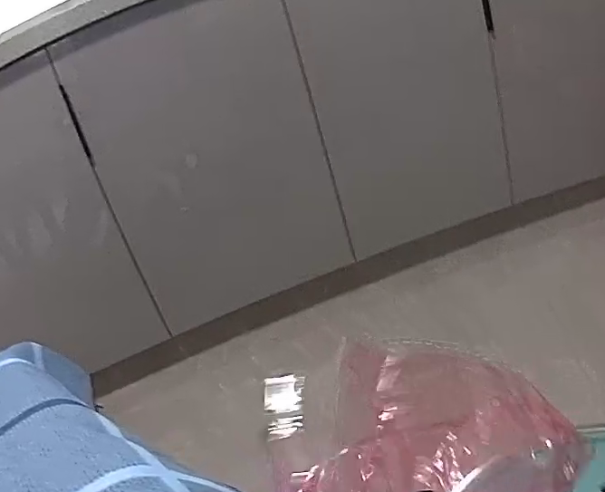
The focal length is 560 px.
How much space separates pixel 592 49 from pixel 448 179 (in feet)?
1.623

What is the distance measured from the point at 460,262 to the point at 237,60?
66.0 centimetres

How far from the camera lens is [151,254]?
1.093 meters

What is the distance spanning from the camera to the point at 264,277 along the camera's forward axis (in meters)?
1.177

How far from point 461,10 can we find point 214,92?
0.518 metres

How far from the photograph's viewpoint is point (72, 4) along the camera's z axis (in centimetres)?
132.9

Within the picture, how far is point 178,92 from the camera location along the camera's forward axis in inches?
39.12

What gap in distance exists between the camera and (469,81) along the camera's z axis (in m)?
1.123

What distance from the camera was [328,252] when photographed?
1197mm

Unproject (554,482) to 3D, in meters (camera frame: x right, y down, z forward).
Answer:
(0.069, 0.063, 0.133)

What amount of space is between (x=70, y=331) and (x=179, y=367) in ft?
0.856

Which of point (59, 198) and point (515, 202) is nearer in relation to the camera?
point (59, 198)

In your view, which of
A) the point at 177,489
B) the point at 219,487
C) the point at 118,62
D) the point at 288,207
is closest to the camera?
the point at 177,489

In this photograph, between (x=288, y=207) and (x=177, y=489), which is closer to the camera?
(x=177, y=489)

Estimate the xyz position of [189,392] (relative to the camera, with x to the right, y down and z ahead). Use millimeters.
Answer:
(-237, 295, 1119)

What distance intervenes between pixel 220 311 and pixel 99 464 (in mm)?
936

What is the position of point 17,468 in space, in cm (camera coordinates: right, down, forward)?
(-15.8, 11.0, 25.8)

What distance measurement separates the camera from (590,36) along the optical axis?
3.741 feet

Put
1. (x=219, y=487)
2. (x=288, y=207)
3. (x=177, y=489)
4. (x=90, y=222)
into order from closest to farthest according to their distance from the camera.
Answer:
1. (x=177, y=489)
2. (x=219, y=487)
3. (x=90, y=222)
4. (x=288, y=207)

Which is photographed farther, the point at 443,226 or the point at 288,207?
the point at 443,226

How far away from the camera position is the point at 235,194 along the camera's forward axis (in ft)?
3.591

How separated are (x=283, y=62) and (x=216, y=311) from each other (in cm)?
52.4

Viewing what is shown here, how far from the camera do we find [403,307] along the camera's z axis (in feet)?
3.807
